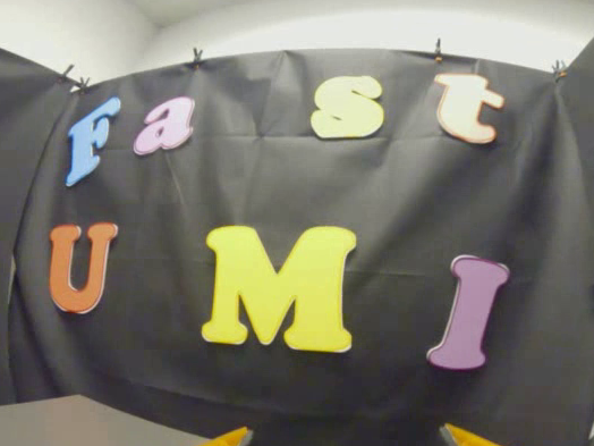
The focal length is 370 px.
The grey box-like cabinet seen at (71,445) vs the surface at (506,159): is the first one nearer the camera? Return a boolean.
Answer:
true
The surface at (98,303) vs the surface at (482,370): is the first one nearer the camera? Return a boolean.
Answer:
false
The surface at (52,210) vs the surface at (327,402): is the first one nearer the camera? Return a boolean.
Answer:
false
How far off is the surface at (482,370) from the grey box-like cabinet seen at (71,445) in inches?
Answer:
31.3 inches
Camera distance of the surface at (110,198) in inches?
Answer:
39.3 inches
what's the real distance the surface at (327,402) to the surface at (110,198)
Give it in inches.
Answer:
34.7 inches
